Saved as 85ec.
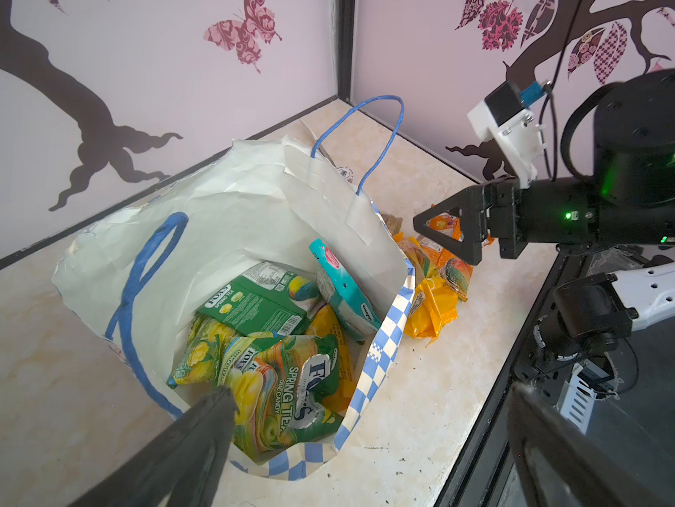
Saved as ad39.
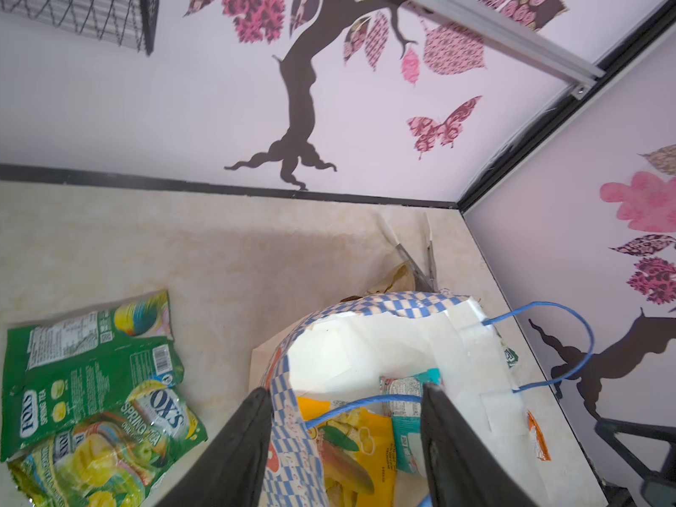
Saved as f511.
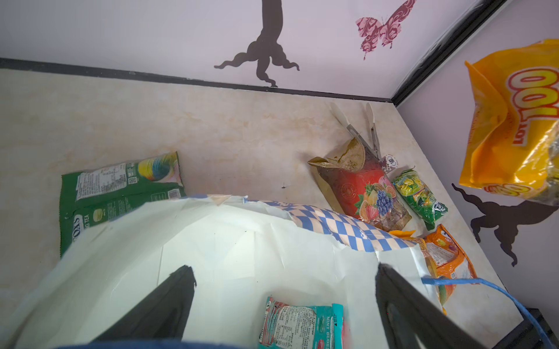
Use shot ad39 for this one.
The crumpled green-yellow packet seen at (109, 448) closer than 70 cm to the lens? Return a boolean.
true

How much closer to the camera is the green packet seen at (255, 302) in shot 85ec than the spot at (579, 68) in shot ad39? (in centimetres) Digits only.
11.8

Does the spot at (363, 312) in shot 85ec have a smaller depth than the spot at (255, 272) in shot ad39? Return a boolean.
true

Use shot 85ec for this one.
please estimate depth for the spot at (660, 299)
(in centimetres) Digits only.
30.0

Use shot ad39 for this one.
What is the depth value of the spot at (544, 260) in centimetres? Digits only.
73.7

